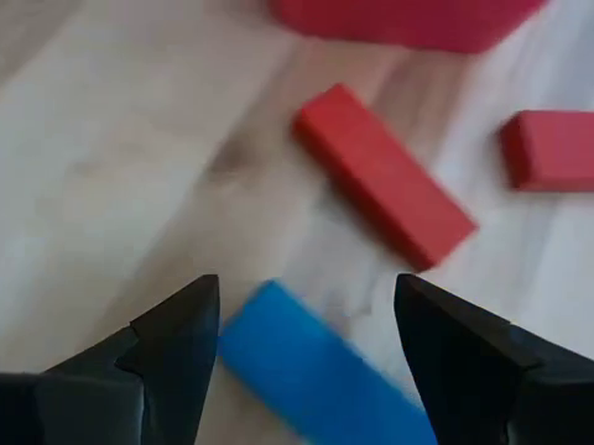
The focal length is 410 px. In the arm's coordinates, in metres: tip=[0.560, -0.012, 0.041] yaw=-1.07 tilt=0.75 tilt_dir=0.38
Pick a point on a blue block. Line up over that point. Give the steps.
Blue block: at (318, 370)
Where the gripper would land: (292, 307)
Gap right in the image ≈ 0.008 m
Gap up in the image ≈ -0.019 m
Image right, in the arm's axes = (cos(yaw), sin(yaw)) = (cos(-1.07), sin(-1.07)) = (0.480, -0.877)
Image up, in the arm's axes = (-sin(yaw), cos(yaw)) = (0.877, 0.480)
Move = gap right · image right + gap up · image up = 0.008 · (0.480, -0.877) + (-0.019) · (0.877, 0.480) = (-0.013, -0.016) m
New position = tip + move = (0.560, -0.012) + (-0.013, -0.016) = (0.547, -0.028) m
Length of the move = √((-0.013)² + (-0.016)²) = 0.021 m
Lined up to begin with (within 0.02 m)? 0.021 ≥ 0.02, so no
